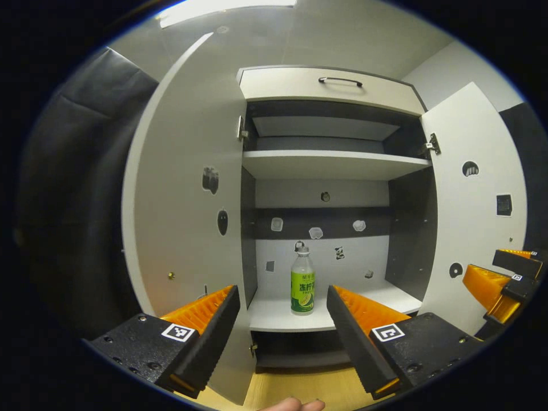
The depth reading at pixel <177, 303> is 118 millimetres.
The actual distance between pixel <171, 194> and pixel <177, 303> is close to 105 millimetres.
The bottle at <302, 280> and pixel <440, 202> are 384 millimetres apart.
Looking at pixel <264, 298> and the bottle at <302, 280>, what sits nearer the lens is the bottle at <302, 280>.
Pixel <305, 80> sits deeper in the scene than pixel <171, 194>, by 206 millimetres.
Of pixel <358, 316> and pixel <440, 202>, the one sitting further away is pixel <440, 202>.
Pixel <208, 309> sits 102 millimetres from the camera.
